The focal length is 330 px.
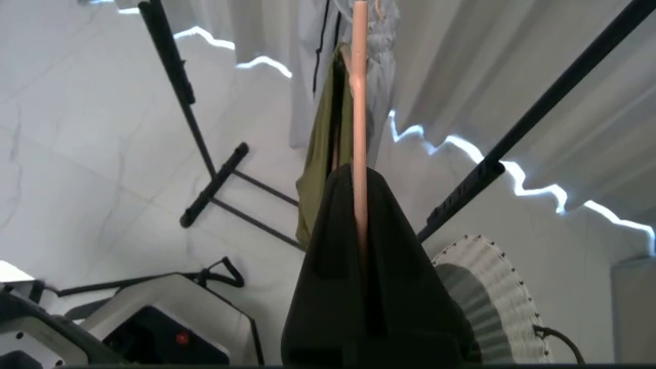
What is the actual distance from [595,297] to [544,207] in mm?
394

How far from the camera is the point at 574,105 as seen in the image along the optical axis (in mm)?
1138

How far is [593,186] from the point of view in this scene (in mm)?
1359

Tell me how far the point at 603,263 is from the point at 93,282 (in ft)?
6.36

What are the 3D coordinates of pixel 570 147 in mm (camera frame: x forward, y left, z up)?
(1275, -943, 140)

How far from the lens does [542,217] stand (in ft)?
4.71

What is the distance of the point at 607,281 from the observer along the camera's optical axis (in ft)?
4.36

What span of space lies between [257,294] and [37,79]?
1368 millimetres

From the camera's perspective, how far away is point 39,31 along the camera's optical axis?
1.57m

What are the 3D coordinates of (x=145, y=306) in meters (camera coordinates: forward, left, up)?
(0.829, 0.460, -0.313)

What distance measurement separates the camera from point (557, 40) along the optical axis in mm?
992

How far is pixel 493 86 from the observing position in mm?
1219

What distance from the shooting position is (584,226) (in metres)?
1.43

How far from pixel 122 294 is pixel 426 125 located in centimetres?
130.3

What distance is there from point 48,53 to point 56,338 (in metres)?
1.68

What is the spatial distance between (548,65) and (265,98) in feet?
3.65

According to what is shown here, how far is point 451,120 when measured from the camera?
137.4cm

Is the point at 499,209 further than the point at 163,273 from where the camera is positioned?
Yes

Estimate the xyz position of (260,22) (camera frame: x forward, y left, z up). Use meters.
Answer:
(1.484, 0.298, 0.725)

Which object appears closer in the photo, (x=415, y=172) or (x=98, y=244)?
(x=98, y=244)

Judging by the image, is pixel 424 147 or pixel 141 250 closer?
pixel 141 250
